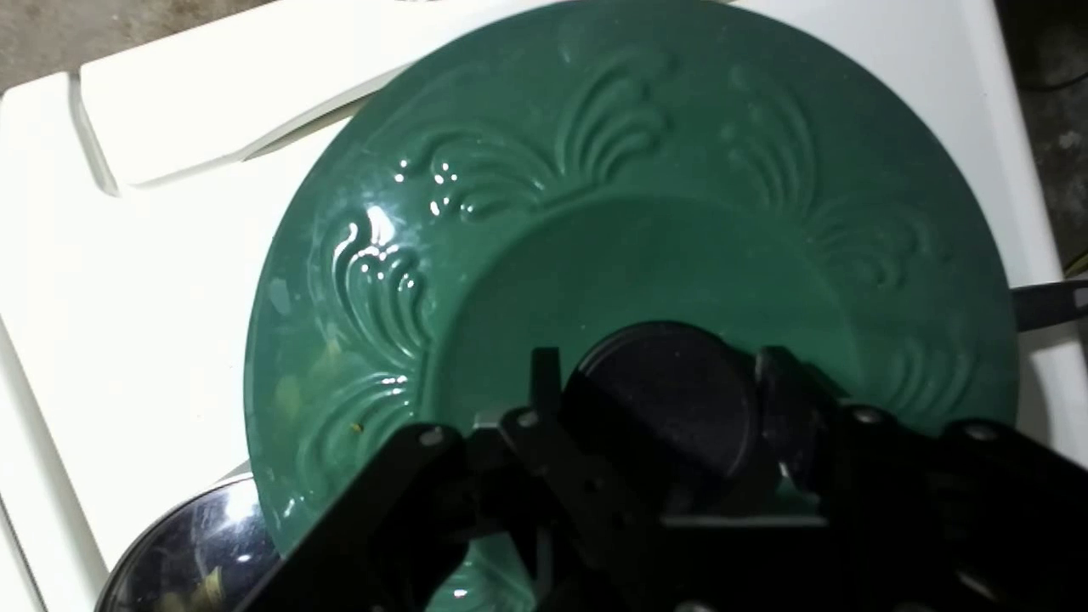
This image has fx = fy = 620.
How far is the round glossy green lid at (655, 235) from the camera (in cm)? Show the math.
Physical span ~ 19.8 cm
Edge pixels: (254, 307), (963, 180)
Span in the image = sqrt((963 - 254)**2 + (307 - 180)**2) = 720 px
Distance = focal length * physical span / span in the image = 620 * 19.8 / 720 = 17.1 cm
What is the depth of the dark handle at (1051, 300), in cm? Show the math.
Physical span ~ 2.4 cm
Edge pixels: (1049, 283), (1054, 325)
Span in the image = sqrt((1054 - 1049)**2 + (325 - 283)**2) = 42 px
Distance = focal length * physical span / span in the image = 620 * 2.4 / 42 = 35.4 cm
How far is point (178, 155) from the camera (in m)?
0.418
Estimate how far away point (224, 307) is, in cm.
40.6
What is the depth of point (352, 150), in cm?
16.6
